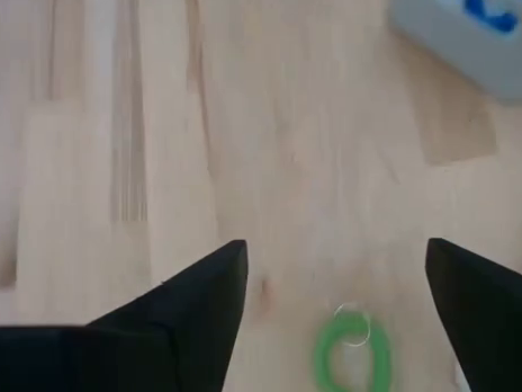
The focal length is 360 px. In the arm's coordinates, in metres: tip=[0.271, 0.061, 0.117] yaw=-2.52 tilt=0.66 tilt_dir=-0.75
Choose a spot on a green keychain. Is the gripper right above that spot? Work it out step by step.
Green keychain: at (351, 324)
Going straight down, the gripper lands at: (345, 274)
Gap right in the picture ≈ 0.003 m
Gap up in the picture ≈ -0.028 m
Picture right, in the arm's axes = (cos(yaw), sin(yaw)) = (cos(-2.52), sin(-2.52)) = (-0.813, -0.582)
Picture up, in the arm's axes = (-sin(yaw), cos(yaw)) = (0.582, -0.813)
Move = gap right · picture right + gap up · picture up = 0.003 · (-0.813, -0.582) + (-0.028) · (0.582, -0.813) = (-0.019, 0.021) m
New position = tip + move = (0.271, 0.061) + (-0.019, 0.021) = (0.252, 0.082) m
Distance to move = √((-0.019)² + 0.021²) = 0.028 m
Lined up (within 0.02 m)? 0.028 ≥ 0.02, so no
